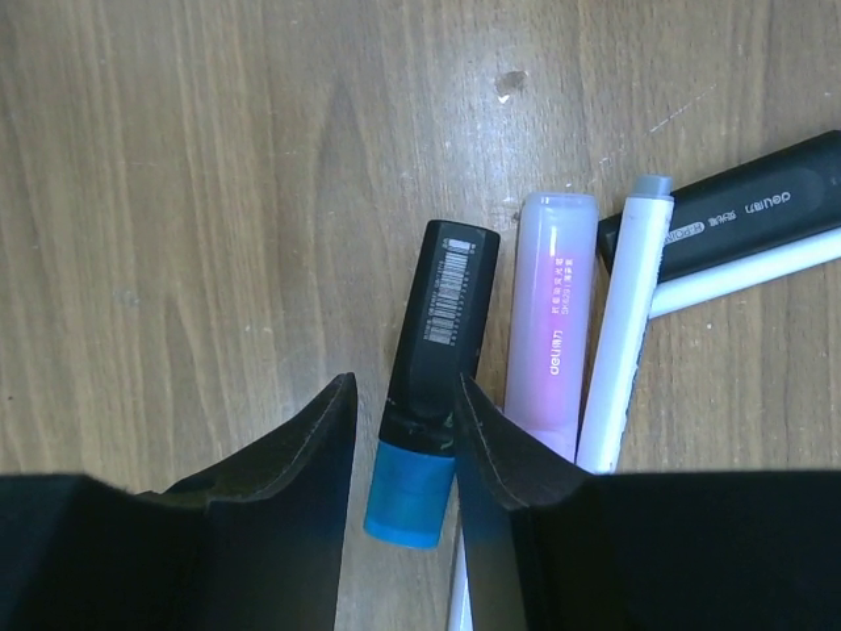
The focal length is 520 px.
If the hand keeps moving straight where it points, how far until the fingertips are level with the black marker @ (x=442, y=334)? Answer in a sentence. That'd be 0.019 metres.
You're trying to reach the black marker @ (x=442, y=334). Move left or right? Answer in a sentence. The answer is right.
